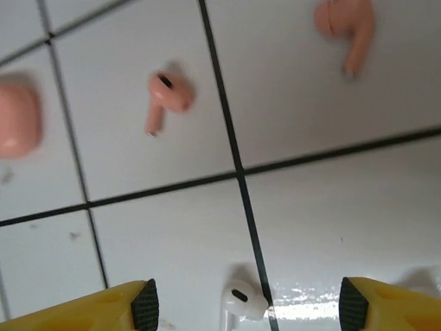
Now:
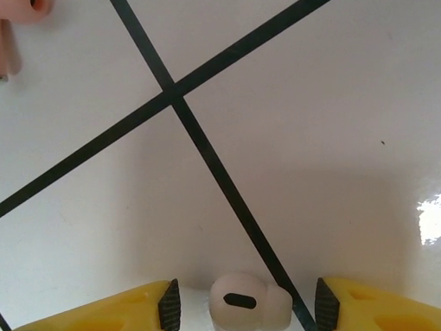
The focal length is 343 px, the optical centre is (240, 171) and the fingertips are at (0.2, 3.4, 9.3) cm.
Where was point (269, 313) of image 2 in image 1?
[253, 308]
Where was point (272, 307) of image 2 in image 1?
[255, 306]
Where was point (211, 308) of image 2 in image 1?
[223, 294]
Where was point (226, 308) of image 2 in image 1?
[230, 296]
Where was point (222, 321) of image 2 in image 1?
[226, 302]
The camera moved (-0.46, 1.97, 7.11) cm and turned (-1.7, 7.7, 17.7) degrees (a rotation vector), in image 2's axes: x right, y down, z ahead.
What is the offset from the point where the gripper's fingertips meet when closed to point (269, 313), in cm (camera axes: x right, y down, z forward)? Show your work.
Same point in image 1: (253, 308)
Lens distortion: small, but there's too little parallax to triangulate reliably
Depth by eye ≈ 8.8 cm
Right of the camera = (x - centre x) · depth / focal length = (269 - 240) · 8.8 / 343 = 0.7 cm
Down from the camera = (y - centre y) · depth / focal length = (313 - 171) · 8.8 / 343 = 3.6 cm
From the fingertips = (right, down, depth) - fingertips = (0.7, 3.6, 8.8) - (0.2, 3.4, 9.3) = (0.5, 0.2, -0.5) cm
If I closed now, would that point be between the fingertips? yes
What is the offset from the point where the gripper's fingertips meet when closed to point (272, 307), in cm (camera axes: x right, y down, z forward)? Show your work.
Same point in image 1: (255, 306)
Lens distortion: small
With the camera's turn undone = (255, 306) rotated by (1.7, -7.7, -17.7) degrees = (248, 290)
Shift in x = 248 - 272 = -24 px
Pixels from centre = 248 - 240 = 8 px
Depth = (focal length · move right - pixels from centre · move ahead) / shift = (343 · (-0.46) - 8 · 7.11) / (-24) = (-157.78 - 56.88) / (-24) = -214.66 / (-24) = 8.9 cm
Right of the camera = (x - centre x) · depth / focal length = (272 - 240) · 8.9 / 343 = 0.8 cm
Down from the camera = (y - centre y) · depth / focal length = (307 - 171) · 8.9 / 343 = 3.5 cm
From the fingertips = (right, down, depth) - fingertips = (0.8, 3.5, 8.9) - (0.2, 3.4, 9.3) = (0.6, 0.1, -0.4) cm
If I closed now, would that point be between the fingertips? yes
